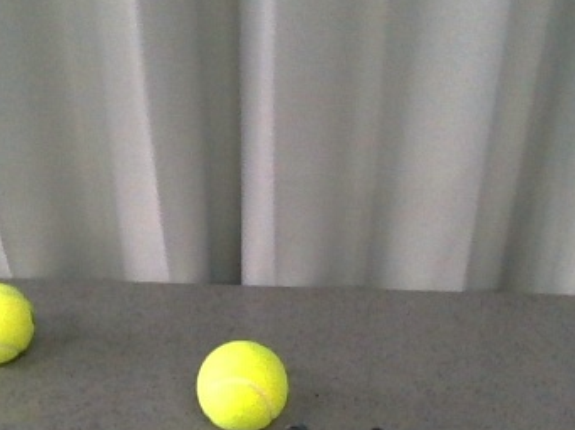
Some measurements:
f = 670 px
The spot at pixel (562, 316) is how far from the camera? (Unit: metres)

0.665

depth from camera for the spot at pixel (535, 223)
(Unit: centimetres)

70.9

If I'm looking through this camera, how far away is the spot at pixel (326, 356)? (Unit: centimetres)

58.9

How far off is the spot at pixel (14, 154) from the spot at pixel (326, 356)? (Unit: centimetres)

35.7

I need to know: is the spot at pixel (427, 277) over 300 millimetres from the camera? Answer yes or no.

yes

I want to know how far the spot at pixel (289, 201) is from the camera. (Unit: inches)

26.0

